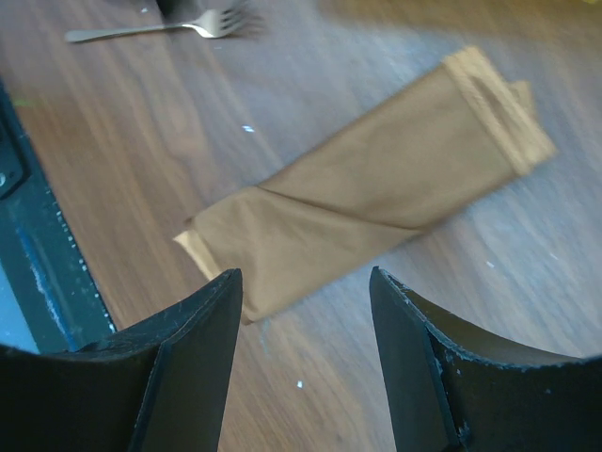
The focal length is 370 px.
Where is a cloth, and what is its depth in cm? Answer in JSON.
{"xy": [454, 136], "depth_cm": 22.8}
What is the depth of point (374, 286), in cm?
14.1
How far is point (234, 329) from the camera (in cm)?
13.4
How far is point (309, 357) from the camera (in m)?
0.300
